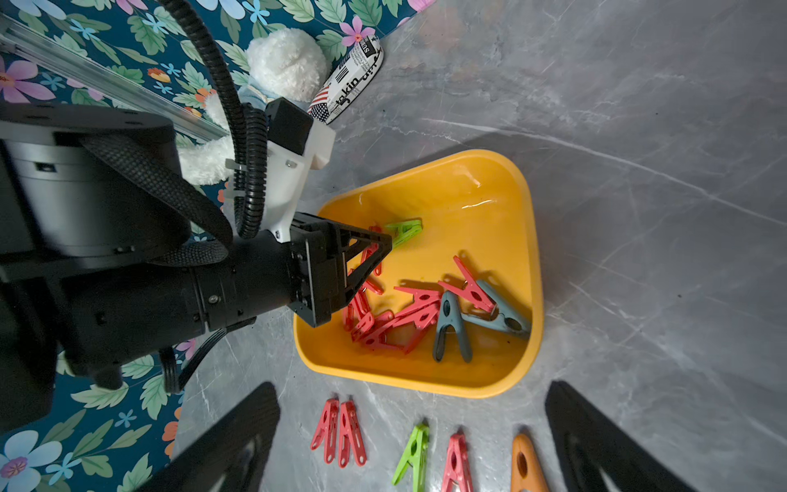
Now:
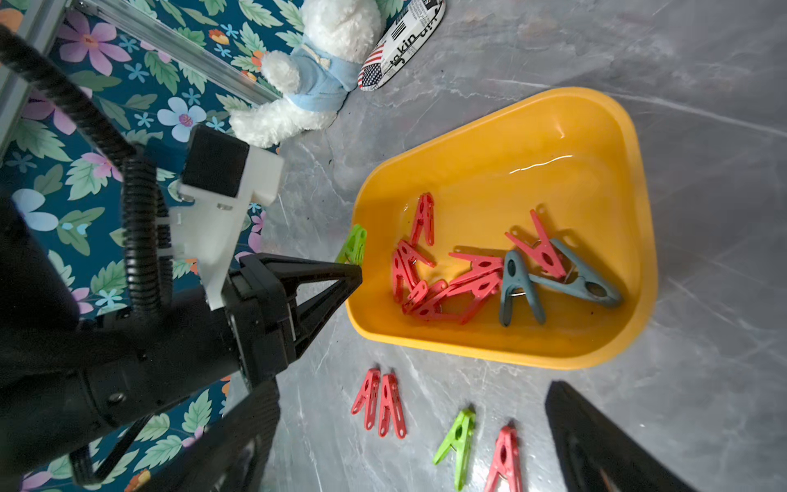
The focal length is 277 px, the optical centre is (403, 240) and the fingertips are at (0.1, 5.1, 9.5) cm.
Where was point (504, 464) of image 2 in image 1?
[455, 470]
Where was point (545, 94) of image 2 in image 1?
[463, 153]
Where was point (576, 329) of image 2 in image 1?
[497, 355]
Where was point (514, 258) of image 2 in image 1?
[449, 298]
